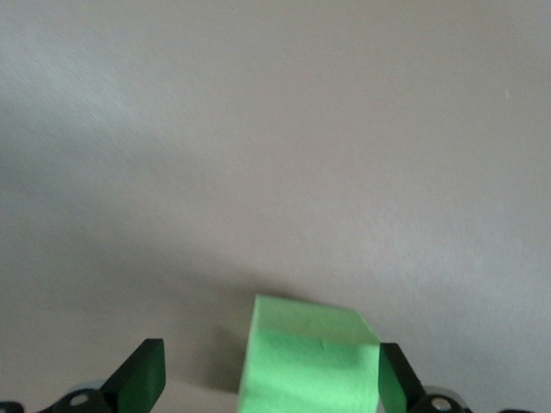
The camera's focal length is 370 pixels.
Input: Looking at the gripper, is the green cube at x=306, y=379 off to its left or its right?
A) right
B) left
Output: A)
